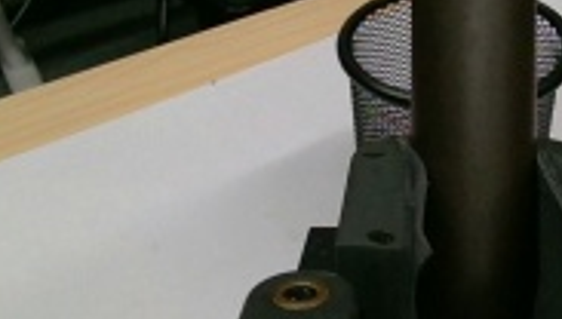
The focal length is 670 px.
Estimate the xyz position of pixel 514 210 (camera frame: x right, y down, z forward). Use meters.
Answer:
(0.030, 0.006, 0.081)

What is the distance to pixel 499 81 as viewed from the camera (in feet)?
0.265

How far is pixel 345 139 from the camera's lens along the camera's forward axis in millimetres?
367

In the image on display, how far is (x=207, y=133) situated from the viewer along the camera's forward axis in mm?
389

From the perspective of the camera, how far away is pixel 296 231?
320mm

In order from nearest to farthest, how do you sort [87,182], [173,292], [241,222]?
[173,292] → [241,222] → [87,182]

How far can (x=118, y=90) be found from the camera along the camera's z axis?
470mm

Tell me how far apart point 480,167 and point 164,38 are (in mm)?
1213

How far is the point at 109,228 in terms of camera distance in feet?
1.115

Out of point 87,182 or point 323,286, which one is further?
point 87,182

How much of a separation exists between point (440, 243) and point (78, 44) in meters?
1.838

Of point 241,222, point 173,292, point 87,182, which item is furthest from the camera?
point 87,182

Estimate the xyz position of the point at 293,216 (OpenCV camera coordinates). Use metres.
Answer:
(0.007, 0.028, 0.327)

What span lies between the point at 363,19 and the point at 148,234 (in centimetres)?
14.5

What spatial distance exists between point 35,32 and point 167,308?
5.727 ft

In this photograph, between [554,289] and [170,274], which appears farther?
[170,274]

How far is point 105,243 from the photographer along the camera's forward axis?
332 mm

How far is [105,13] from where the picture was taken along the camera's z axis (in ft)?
6.354

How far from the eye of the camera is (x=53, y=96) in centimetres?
47.5

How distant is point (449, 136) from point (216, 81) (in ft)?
1.159

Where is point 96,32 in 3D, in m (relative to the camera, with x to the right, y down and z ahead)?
(-0.456, -0.324, 1.872)

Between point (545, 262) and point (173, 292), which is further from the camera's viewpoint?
point (173, 292)

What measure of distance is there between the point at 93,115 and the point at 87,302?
0.572ft
